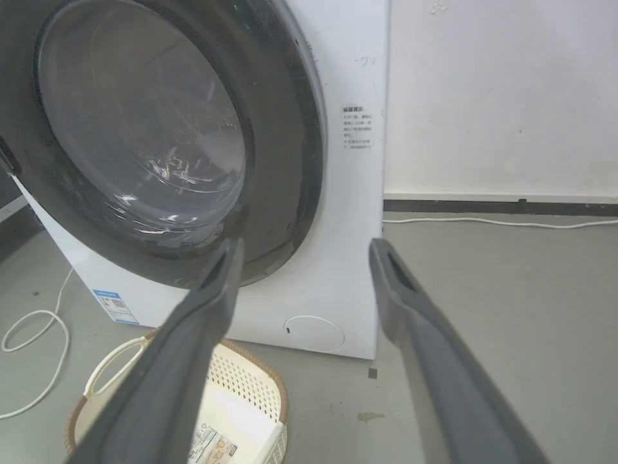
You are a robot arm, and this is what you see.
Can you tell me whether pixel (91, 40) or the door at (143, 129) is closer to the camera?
Pixel (91, 40)
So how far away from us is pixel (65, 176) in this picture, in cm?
About 45.9 cm
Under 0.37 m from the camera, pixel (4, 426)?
No
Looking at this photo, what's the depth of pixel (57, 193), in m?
About 0.465 m
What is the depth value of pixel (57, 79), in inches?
About 15.7 in
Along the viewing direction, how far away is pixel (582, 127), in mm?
About 764 mm
